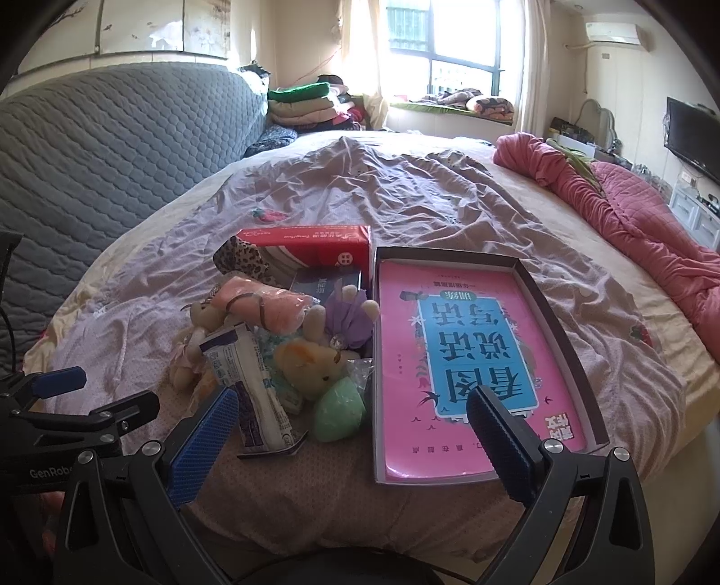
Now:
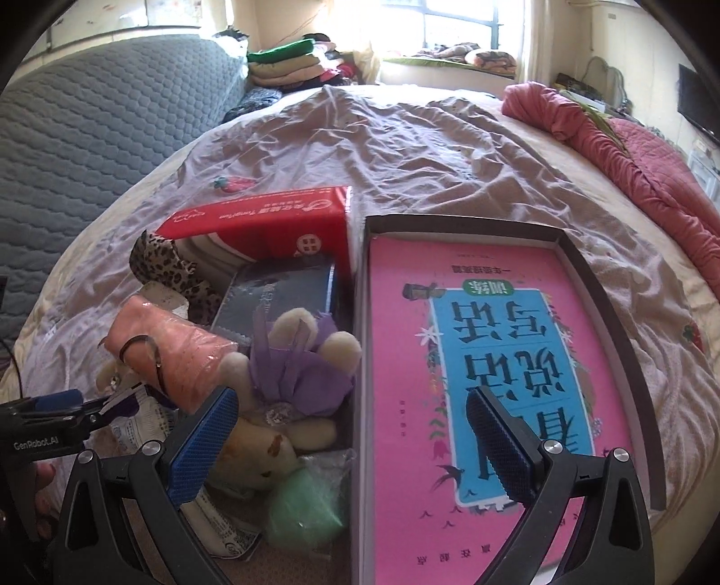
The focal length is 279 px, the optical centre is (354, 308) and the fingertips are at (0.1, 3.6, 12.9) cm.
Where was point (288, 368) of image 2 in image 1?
[349, 313]
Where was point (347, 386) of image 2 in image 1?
[370, 332]
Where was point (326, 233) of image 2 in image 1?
[356, 253]
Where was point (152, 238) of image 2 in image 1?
[241, 241]
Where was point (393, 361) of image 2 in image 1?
[393, 333]
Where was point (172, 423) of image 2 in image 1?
[262, 348]
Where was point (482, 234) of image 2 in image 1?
[457, 262]
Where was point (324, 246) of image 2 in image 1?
[354, 260]
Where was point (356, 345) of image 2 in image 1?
[378, 306]
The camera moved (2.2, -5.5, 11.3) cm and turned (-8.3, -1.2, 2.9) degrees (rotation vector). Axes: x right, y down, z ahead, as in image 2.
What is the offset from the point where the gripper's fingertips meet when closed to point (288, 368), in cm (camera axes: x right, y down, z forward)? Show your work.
In image 1: (349, 313)
Lens distortion: small
Without the rotation = (349, 313) rotated by (8.3, 1.2, -2.9) degrees = (354, 273)
Shift in y = 273 - 368 = -95 px
Pixels from centre = 273 - 308 = -35 px
Depth = (focal length * move down - pixels from centre * move ahead) / shift = (279 * (-5.5) - (-35) * 11.3) / (-95) = (-1534.5 - (-395.5)) / (-95) = -1139 / (-95) = 12.0 cm
Right of the camera: about -3.0 cm
Down from the camera: about 2.7 cm
From the fingertips = (right, down, depth) - fingertips = (-3.0, 2.7, 12.0) - (0.1, 3.6, 12.9) = (-3.1, -0.9, -0.9) cm
Between the fingers? maybe
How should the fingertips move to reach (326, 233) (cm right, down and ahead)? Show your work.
In image 1: (356, 253)
Lens distortion: small
Without the rotation = (356, 253) rotated by (8.3, 1.2, -2.9) degrees = (358, 209)
Shift in x = 358 - 326 = 32 px
Pixels from centre = 358 - 354 = 4 px
Depth = (focal length * move right - pixels from centre * move ahead) / shift = (279 * 2.2 - 4 * 11.3) / 32 = (613.8 - 45.2) / 32 = 568.6 / 32 = 17.8 cm
Right of the camera: about -1.9 cm
Down from the camera: about -4.9 cm
From the fingertips = (right, down, depth) - fingertips = (-1.9, -4.9, 17.8) - (0.1, 3.6, 12.9) = (-2.0, -8.5, 4.9) cm
Between the fingers? no
